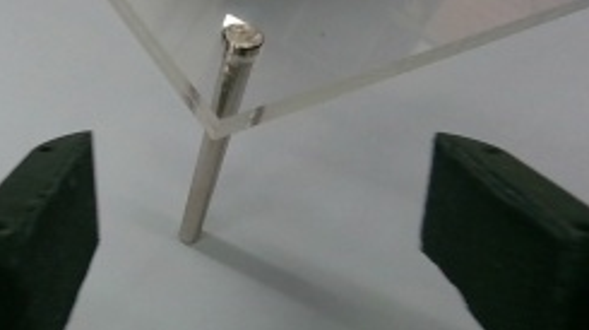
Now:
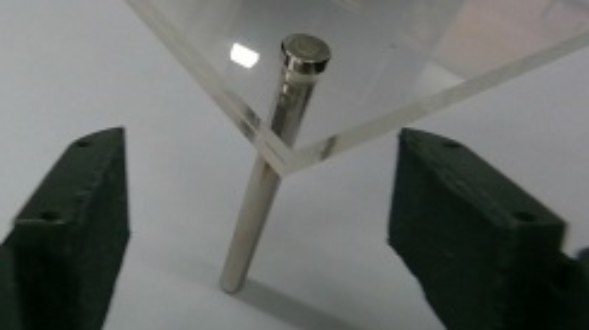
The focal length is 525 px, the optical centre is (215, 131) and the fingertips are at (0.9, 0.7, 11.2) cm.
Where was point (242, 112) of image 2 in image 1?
[186, 86]
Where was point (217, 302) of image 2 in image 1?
[175, 251]
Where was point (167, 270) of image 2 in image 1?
[127, 220]
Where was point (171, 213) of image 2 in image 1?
[138, 172]
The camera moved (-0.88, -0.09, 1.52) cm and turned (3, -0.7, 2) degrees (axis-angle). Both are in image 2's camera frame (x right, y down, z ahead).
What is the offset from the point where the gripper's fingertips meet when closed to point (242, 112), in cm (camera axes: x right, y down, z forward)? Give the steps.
Match in image 1: (186, 86)
Lens distortion: small
With the camera's turn undone = (186, 86) rotated by (-3, 0.7, -2) degrees = (191, 115)
Parallax in x = 191 - 242 = -51 px
Pixels from centre = 191 - 215 = -24 px
Depth = (focal length * move right - pixels from centre * move ahead) / parallax = (525 * (-0.88) - (-24) * 1.52) / (-51) = (-462 - (-36.48)) / (-51) = -425.52 / (-51) = 8.3 cm
Right of the camera = (x - centre x) * depth / focal length = (242 - 215) * 8.3 / 525 = 0.4 cm
Down from the camera = (y - centre y) * depth / focal length = (112 - 131) * 8.3 / 525 = -0.3 cm
Offset = (right, down, depth) - fingertips = (0.4, -0.3, 8.3) - (0.9, 0.7, 11.2) = (-0.5, -1.0, -2.9) cm
Would closing now pinch that exact spot? no
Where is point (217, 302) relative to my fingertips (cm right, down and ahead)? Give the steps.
Match in image 1: (175, 251)
Lens distortion: small
With the camera's turn undone = (175, 251) rotated by (-3, 0.7, -2) degrees = (186, 281)
Parallax in x = 186 - 217 = -31 px
Pixels from centre = 186 - 215 = -29 px
Depth = (focal length * move right - pixels from centre * move ahead) / parallax = (525 * (-0.88) - (-29) * 1.52) / (-31) = (-462 - (-44.08)) / (-31) = -417.92 / (-31) = 13.5 cm
Right of the camera = (x - centre x) * depth / focal length = (217 - 215) * 13.5 / 525 = 0.1 cm
Down from the camera = (y - centre y) * depth / focal length = (302 - 131) * 13.5 / 525 = 4.4 cm
Offset = (right, down, depth) - fingertips = (0.1, 4.4, 13.5) - (0.9, 0.7, 11.2) = (-0.8, 3.7, 2.3) cm
Would closing now pinch that exact spot? no
